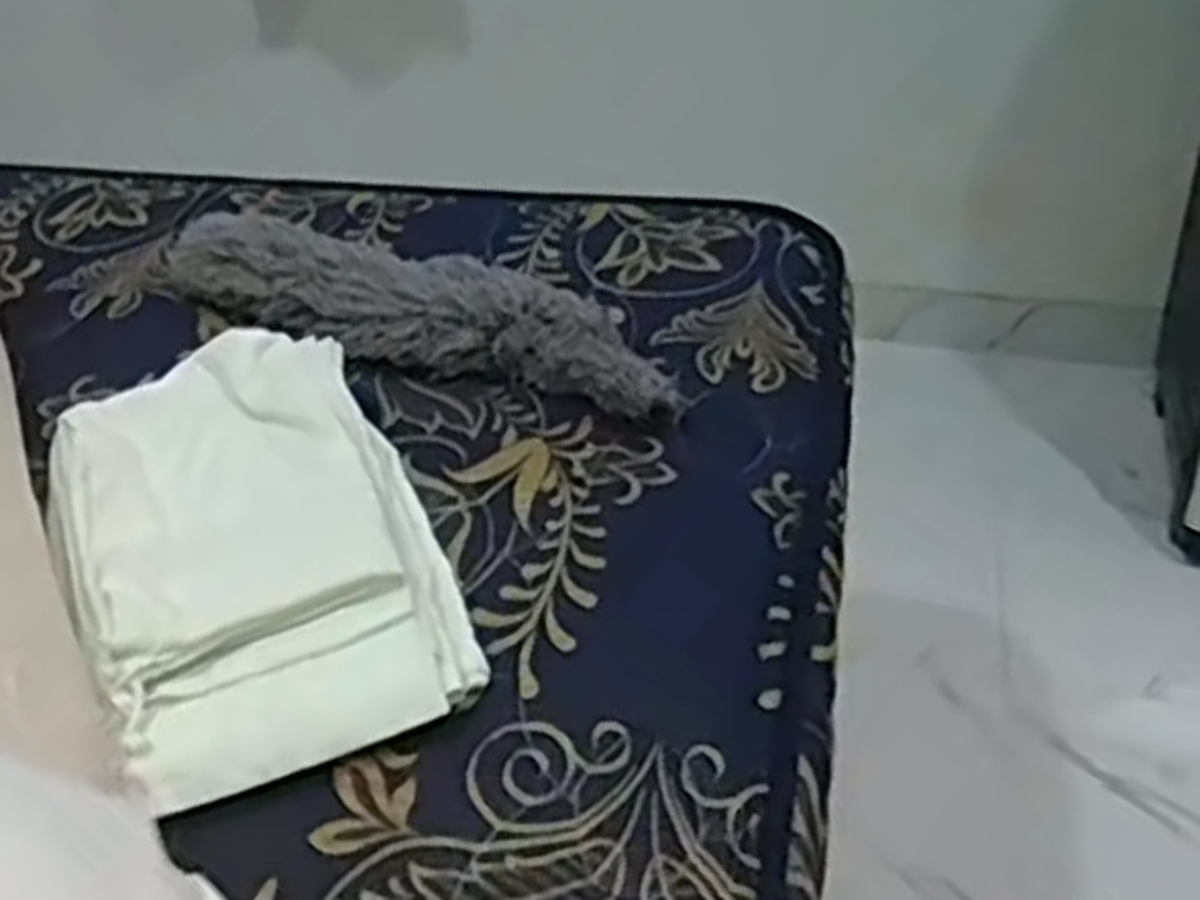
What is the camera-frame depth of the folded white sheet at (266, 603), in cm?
75.8
